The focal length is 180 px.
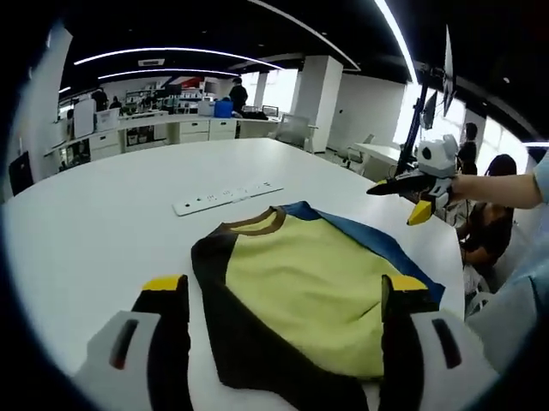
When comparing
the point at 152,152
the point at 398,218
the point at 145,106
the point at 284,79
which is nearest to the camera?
the point at 398,218

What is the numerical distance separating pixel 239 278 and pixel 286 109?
18.256 feet

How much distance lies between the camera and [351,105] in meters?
4.213

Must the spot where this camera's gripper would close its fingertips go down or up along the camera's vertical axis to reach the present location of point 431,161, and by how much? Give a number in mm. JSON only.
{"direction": "up", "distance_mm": 120}

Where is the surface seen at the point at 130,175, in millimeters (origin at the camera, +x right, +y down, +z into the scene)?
(-473, -76, 409)

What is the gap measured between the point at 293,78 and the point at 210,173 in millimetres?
5512

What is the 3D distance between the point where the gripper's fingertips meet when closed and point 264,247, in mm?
157

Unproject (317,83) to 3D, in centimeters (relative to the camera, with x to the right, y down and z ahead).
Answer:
(81.1, -275.1, 355.5)

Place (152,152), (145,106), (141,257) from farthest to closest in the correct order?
(145,106) > (152,152) > (141,257)

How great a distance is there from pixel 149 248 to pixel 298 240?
0.254 metres

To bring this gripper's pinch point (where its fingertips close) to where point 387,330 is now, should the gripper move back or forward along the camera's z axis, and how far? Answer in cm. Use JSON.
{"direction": "back", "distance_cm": 6.2}

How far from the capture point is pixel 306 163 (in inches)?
30.15

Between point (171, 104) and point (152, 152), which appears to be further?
point (171, 104)

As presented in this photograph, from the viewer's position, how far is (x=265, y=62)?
4363mm

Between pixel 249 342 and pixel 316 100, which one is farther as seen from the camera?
pixel 316 100

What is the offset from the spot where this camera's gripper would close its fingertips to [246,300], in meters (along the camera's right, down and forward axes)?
(-0.042, 0.070, 0.067)

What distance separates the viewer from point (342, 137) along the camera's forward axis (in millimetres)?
4653

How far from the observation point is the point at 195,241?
267mm

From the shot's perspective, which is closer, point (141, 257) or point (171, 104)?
point (141, 257)

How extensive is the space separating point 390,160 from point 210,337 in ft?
7.106

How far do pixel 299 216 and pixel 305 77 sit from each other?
455.5cm

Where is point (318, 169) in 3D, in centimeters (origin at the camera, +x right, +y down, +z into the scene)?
(14.2, -12.3, 71.1)

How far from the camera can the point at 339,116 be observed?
4.534m

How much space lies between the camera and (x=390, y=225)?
422mm

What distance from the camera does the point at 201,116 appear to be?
2.247 meters

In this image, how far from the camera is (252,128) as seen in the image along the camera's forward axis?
8.840ft

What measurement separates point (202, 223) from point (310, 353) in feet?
0.902
